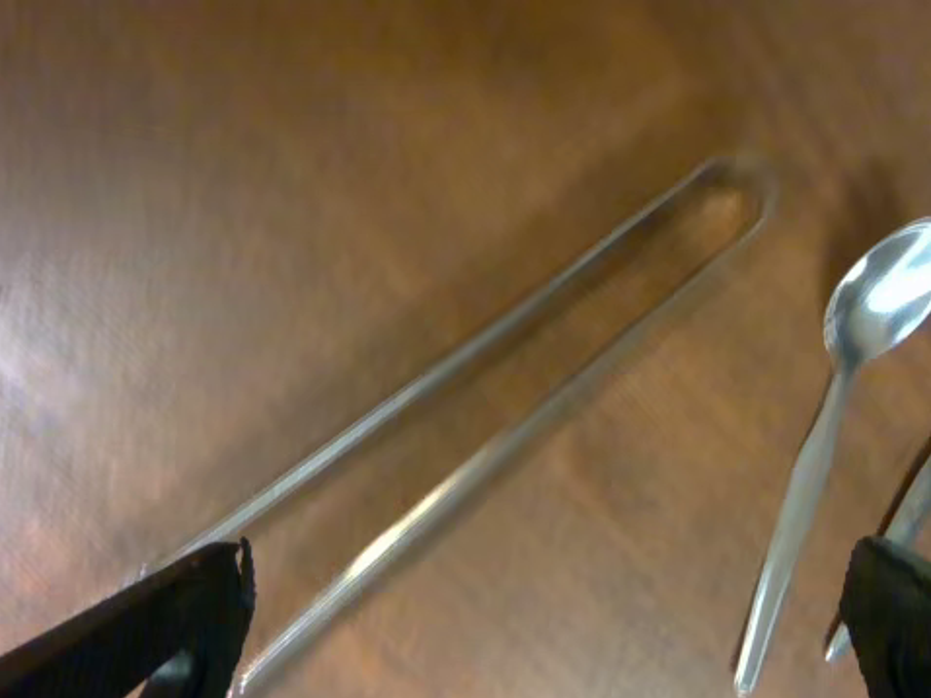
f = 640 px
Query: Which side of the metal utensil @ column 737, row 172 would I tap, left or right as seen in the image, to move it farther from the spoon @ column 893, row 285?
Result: right
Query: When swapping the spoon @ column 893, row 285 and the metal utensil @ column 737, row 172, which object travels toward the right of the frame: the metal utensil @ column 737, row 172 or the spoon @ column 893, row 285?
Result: the metal utensil
